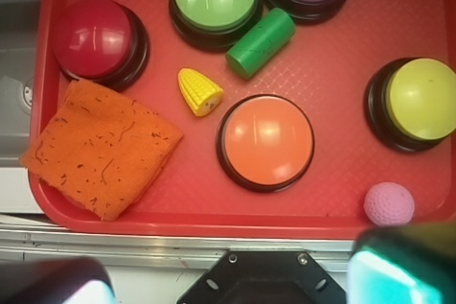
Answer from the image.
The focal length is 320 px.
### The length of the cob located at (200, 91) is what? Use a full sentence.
The overall length of the cob located at (200, 91) works out to 0.043 meters.

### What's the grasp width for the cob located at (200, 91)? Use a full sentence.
The cob located at (200, 91) has a width of 0.028 meters.

